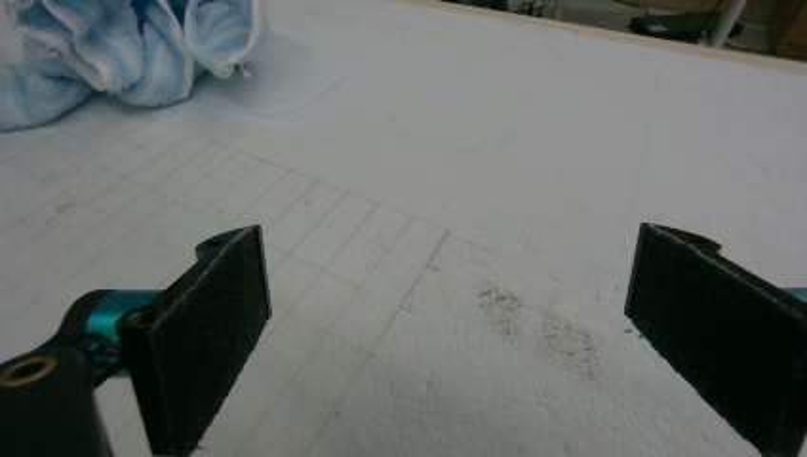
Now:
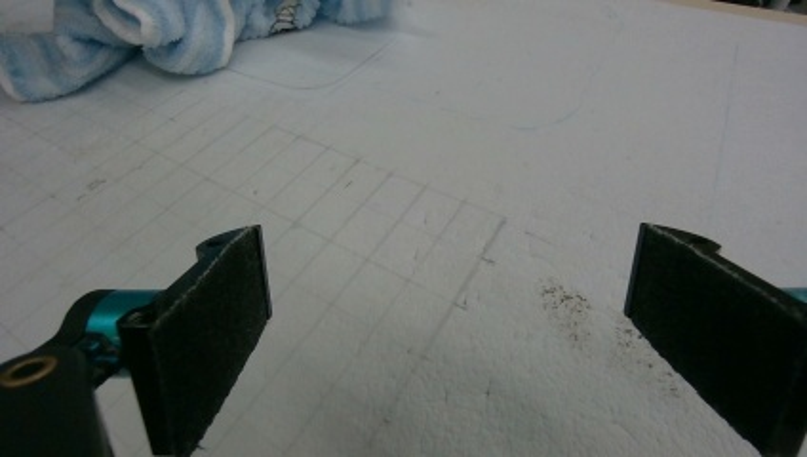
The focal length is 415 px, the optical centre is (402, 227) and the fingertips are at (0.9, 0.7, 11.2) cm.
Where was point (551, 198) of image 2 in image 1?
[490, 212]
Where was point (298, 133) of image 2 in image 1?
[262, 157]
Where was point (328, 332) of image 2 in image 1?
[284, 335]
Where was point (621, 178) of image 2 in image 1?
[553, 192]
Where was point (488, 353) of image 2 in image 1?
[429, 349]
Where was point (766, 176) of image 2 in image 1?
[678, 188]
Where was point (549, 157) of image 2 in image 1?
[490, 175]
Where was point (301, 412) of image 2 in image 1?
[258, 407]
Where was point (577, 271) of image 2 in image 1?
[511, 274]
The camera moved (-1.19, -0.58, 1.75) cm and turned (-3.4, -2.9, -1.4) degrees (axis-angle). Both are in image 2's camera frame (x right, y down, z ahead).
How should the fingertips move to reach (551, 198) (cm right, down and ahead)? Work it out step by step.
Match in image 1: (490, 212)
Lens distortion: small
Without the rotation = (490, 212) rotated by (3.4, 2.9, 1.4) degrees = (513, 189)
Parallax in x = 513 - 551 = -38 px
Pixels from centre = 513 - 402 = 111 px
Depth = (focal length · move right - pixels from centre · move ahead) / parallax = (415 · (-1.19) - 111 · 1.75) / (-38) = (-493.85 - 194.25) / (-38) = -688.1 / (-38) = 18.1 cm
Right of the camera = (x - centre x) · depth / focal length = (551 - 402) · 18.1 / 415 = 6.5 cm
Down from the camera = (y - centre y) · depth / focal length = (198 - 227) · 18.1 / 415 = -1.3 cm
Offset = (right, down, depth) - fingertips = (6.5, -1.3, 18.1) - (0.9, 0.7, 11.2) = (5.6, -2.0, 6.9) cm
Between the fingers? no
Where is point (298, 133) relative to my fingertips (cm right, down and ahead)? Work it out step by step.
Match in image 1: (262, 157)
Lens distortion: small, but the parallax is too slight for a reliable depth
Depth by eye ≈ 22.4 cm
Right of the camera = (x - centre x) · depth / focal length = (298 - 402) · 22.4 / 415 = -5.6 cm
Down from the camera = (y - centre y) · depth / focal length = (133 - 227) · 22.4 / 415 = -5.1 cm
Offset = (right, down, depth) - fingertips = (-5.6, -5.1, 22.4) - (0.9, 0.7, 11.2) = (-6.5, -5.8, 11.2) cm
Between the fingers? no
